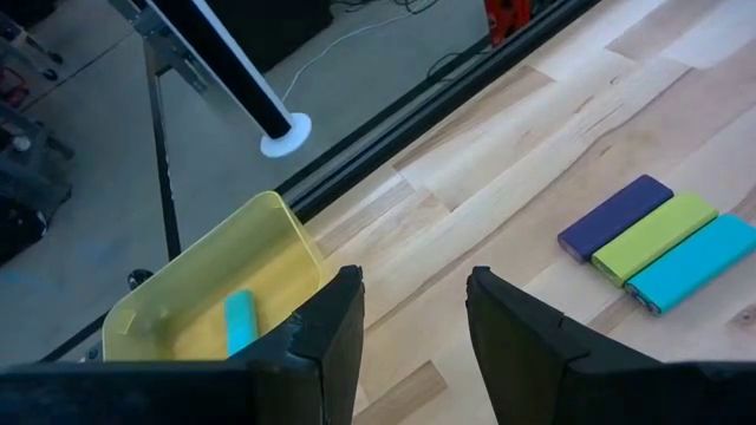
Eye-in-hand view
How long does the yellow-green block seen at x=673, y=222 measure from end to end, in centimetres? about 7.8 cm
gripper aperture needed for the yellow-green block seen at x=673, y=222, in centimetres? about 2.5 cm
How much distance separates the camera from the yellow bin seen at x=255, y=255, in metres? about 0.367 m
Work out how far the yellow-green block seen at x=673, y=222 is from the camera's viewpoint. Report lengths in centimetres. about 24.3 cm
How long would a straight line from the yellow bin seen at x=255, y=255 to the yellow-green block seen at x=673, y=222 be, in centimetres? about 33.4 cm
